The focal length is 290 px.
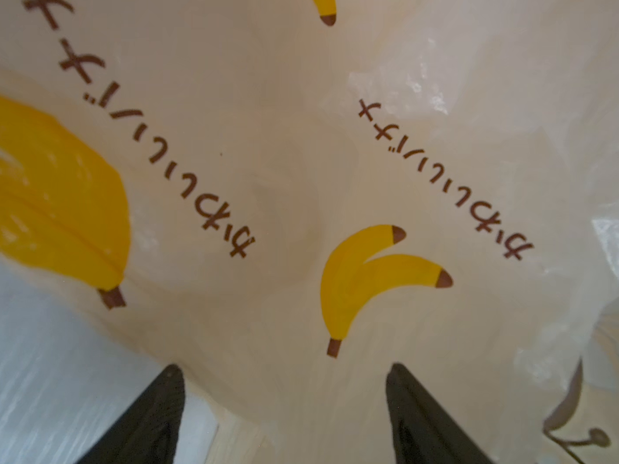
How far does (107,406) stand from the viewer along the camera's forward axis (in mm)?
106

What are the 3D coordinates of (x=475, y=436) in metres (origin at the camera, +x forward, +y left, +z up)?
(0.146, -0.074, -0.086)

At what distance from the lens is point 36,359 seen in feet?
0.287

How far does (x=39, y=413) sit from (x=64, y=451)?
0.018 meters

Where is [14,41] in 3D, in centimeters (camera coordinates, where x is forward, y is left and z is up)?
(7.1, 8.2, 4.9)

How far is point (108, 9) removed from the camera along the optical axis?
0.085 meters

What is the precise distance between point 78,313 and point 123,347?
2.1cm

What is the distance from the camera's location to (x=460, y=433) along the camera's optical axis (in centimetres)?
7.7

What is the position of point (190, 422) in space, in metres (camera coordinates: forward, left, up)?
(0.131, 0.054, -0.079)

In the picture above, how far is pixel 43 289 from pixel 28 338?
15mm

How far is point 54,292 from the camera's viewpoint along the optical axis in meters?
0.088

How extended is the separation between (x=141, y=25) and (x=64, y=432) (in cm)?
13.4

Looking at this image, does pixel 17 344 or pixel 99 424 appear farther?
pixel 99 424

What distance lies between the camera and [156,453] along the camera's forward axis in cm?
8.4

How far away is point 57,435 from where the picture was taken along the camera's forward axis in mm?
95

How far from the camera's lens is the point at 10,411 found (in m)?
0.085

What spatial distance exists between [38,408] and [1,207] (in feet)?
0.203

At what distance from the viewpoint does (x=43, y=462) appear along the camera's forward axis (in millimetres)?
94

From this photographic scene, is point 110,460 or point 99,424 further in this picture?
point 99,424
